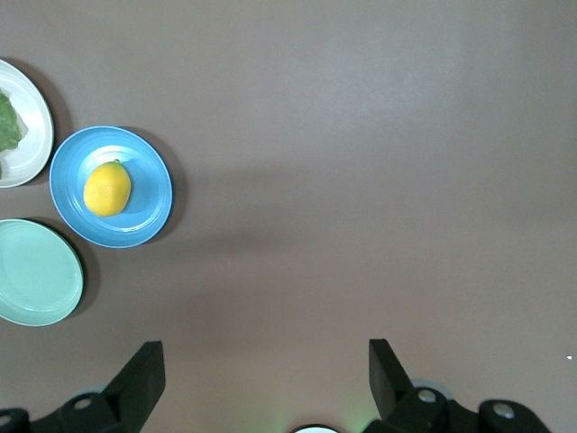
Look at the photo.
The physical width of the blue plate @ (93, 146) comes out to 20.0 cm.
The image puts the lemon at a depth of 51.9 cm.
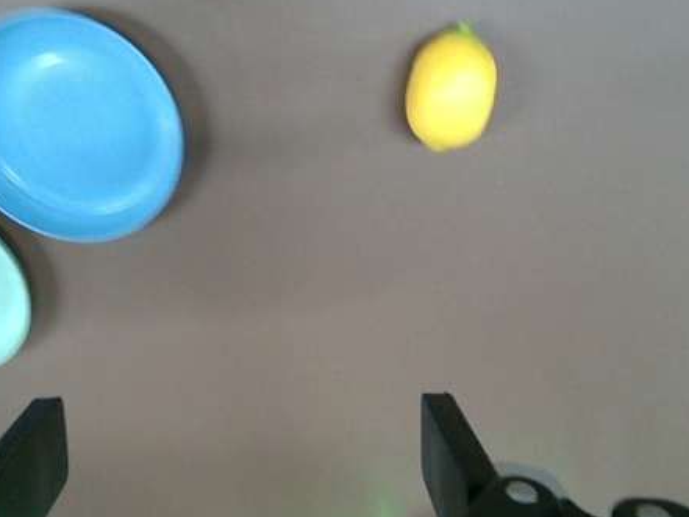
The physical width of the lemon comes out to 5.9 cm.
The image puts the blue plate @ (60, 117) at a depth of 51.2 cm.
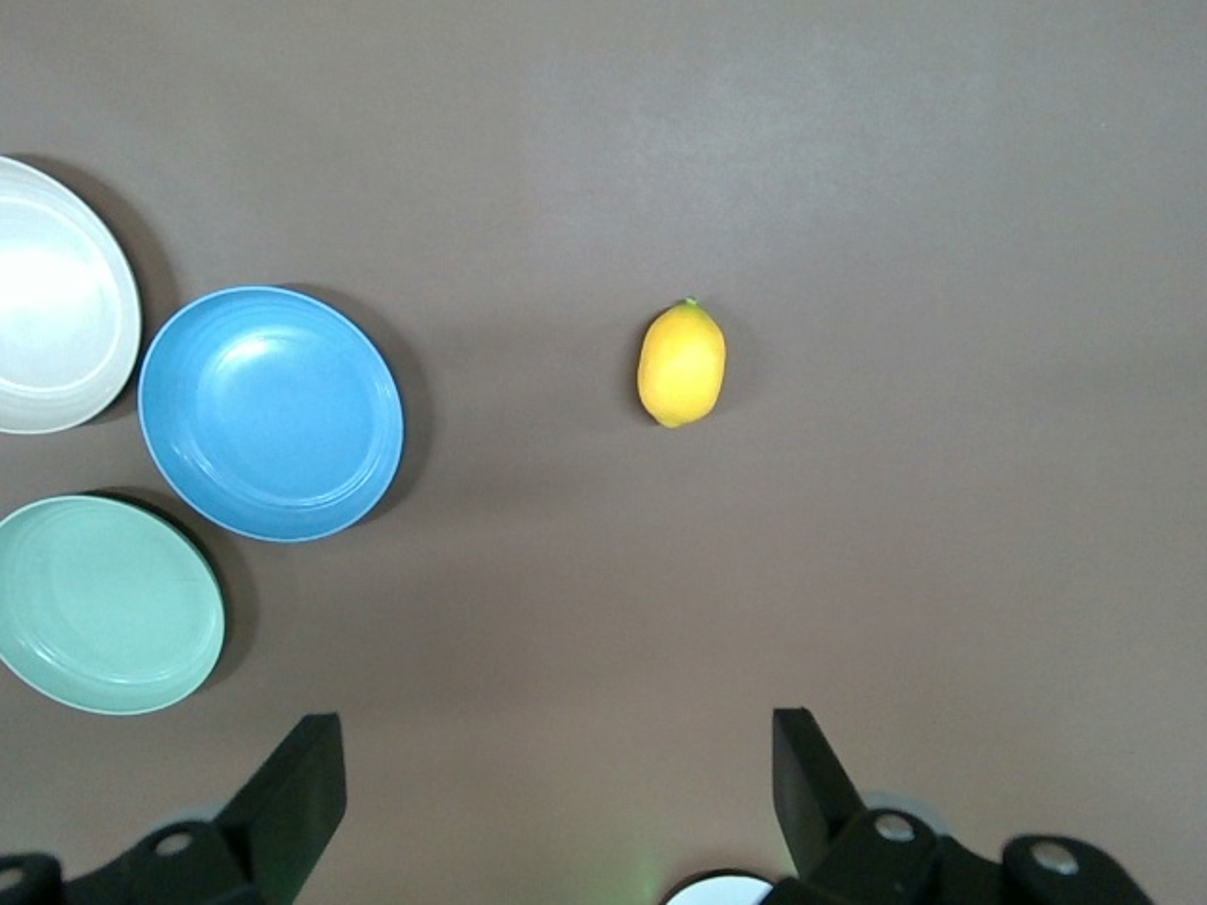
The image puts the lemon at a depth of 50.0 cm.
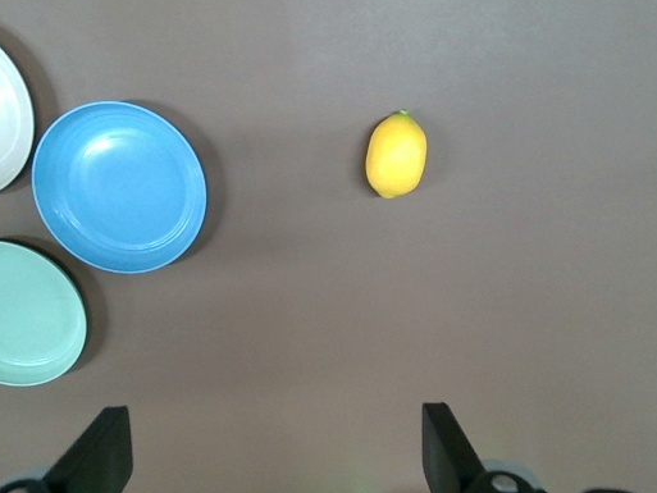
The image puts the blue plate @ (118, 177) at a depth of 57.0 cm.
